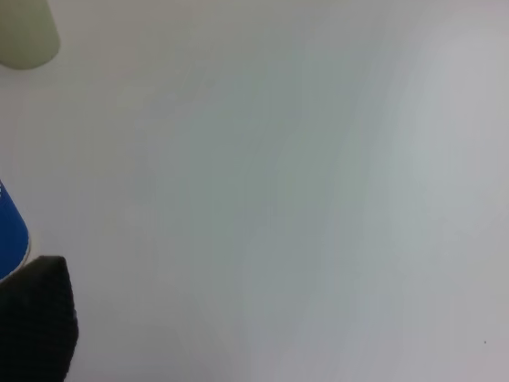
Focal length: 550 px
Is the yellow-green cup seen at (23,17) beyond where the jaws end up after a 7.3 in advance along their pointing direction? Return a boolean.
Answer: true
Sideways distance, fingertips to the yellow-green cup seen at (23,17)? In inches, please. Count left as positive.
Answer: +7.8
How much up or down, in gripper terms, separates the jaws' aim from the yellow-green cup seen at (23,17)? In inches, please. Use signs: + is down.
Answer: -0.8
